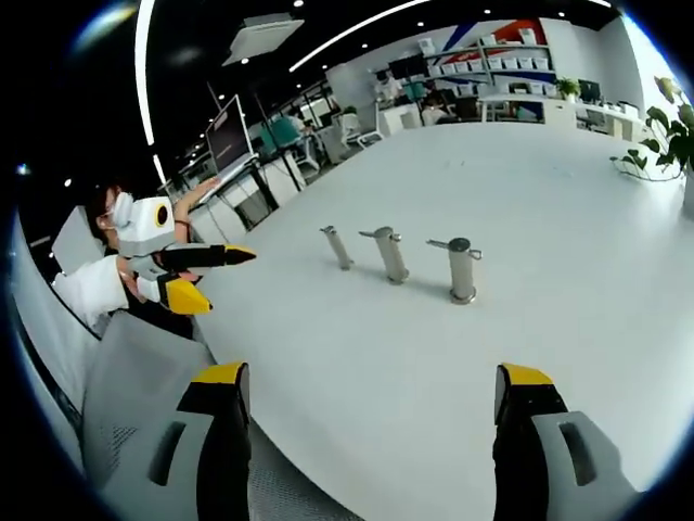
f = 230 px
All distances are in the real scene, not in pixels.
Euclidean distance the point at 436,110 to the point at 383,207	4137 mm
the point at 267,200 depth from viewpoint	915 mm
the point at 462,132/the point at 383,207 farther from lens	the point at 462,132
